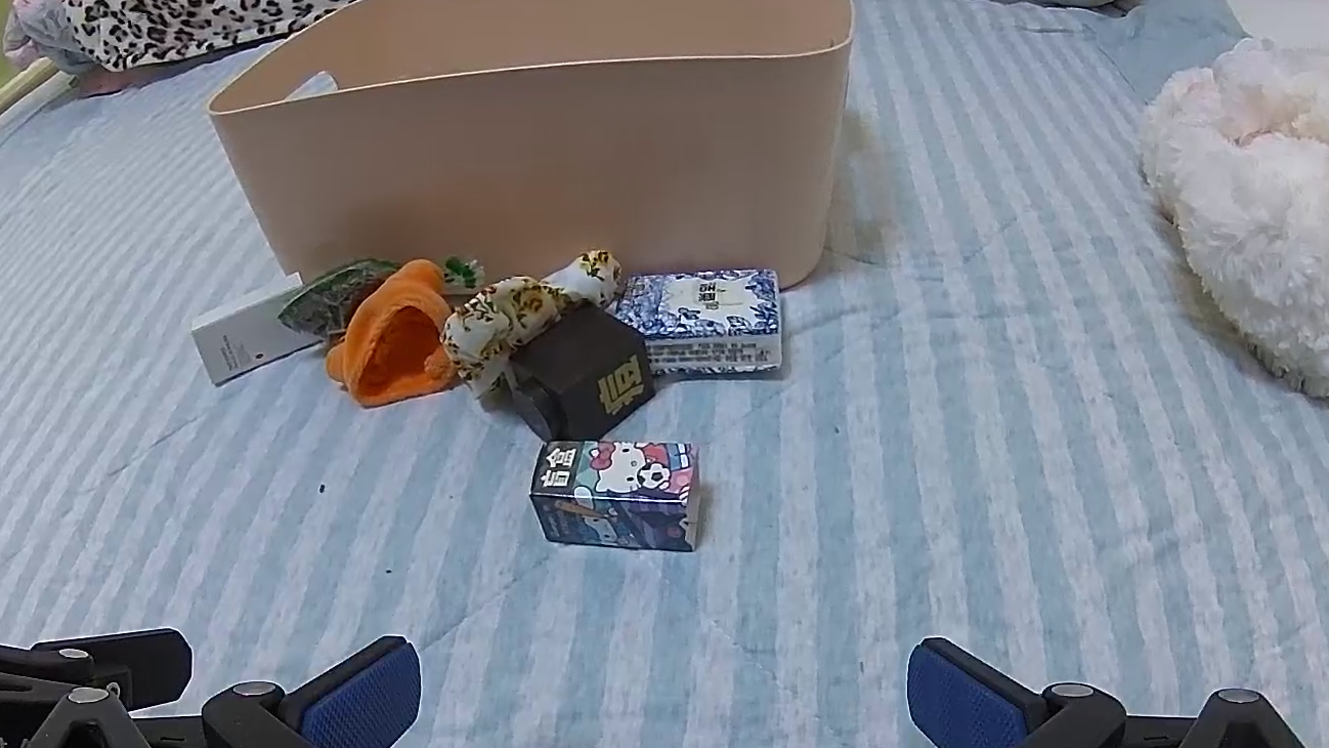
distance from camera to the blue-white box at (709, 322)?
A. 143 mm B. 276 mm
B
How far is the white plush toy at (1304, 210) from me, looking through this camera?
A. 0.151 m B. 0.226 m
B
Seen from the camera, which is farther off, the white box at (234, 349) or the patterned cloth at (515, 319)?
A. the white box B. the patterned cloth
A
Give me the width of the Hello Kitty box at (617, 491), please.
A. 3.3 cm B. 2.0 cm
A
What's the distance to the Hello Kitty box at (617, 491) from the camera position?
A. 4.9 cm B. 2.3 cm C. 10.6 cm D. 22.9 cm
D
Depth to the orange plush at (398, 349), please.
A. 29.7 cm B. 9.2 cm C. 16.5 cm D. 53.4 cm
A
